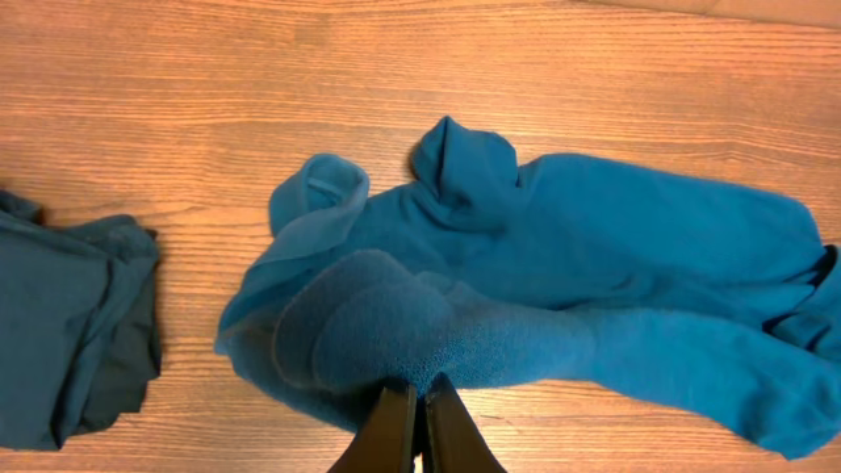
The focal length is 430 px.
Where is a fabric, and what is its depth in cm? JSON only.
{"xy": [80, 343], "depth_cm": 32.3}
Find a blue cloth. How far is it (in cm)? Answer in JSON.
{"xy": [573, 267], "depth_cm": 43.5}
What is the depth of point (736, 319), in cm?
43.9
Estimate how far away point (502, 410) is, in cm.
41.4
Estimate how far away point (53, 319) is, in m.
0.312
